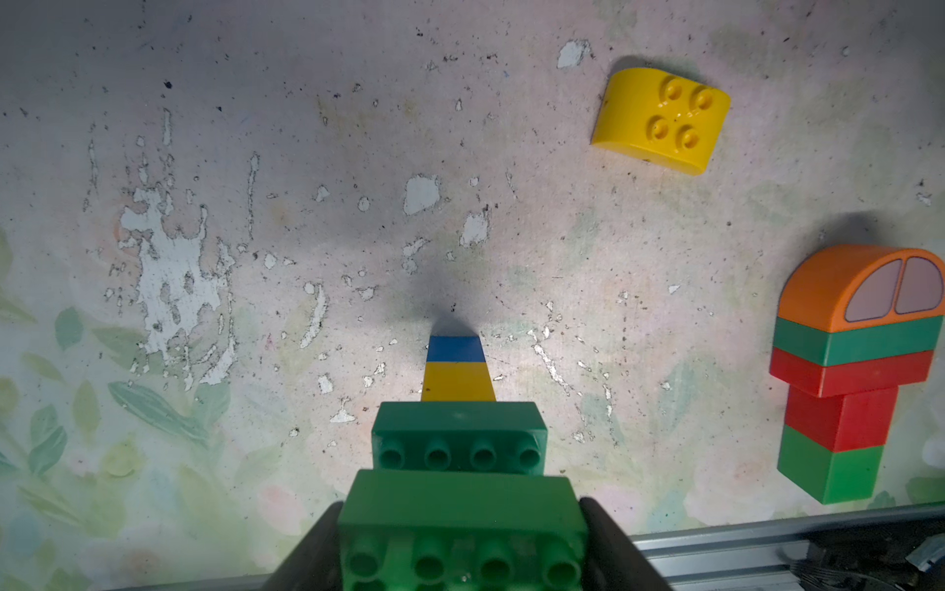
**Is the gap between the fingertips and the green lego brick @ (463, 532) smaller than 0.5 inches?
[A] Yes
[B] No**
[B]

